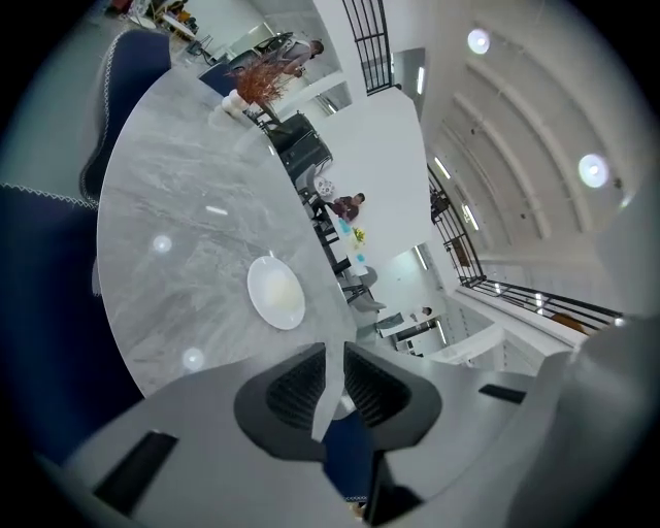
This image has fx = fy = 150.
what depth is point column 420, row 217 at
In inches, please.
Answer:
113.3 in.
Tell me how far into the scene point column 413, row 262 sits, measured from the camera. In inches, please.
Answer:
197.5 in.
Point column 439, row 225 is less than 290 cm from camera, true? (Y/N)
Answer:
N.
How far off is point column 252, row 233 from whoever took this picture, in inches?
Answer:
12.1 in.
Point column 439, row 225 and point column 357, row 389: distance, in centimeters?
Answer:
542.8 cm.
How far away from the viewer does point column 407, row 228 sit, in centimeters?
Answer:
294.9 cm.
